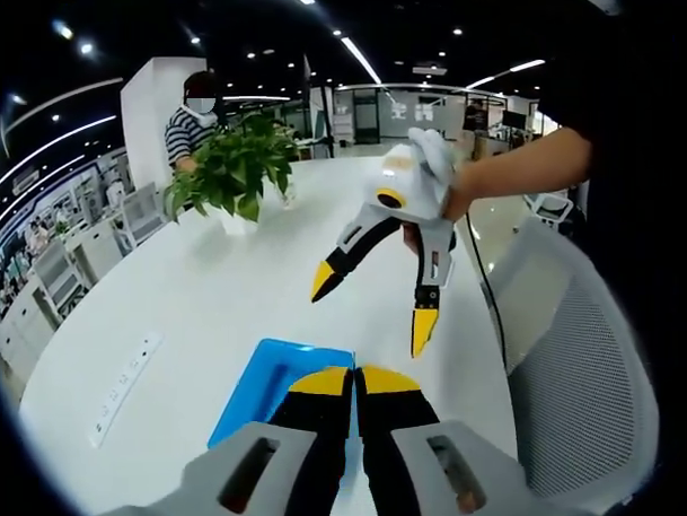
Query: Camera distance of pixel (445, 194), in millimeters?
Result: 198 mm
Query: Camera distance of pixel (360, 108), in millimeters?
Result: 5377 mm
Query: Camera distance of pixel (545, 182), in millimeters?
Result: 193 mm
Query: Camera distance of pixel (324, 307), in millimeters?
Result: 396 mm
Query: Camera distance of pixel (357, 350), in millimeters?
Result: 317 mm
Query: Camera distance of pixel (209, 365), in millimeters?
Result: 299 mm
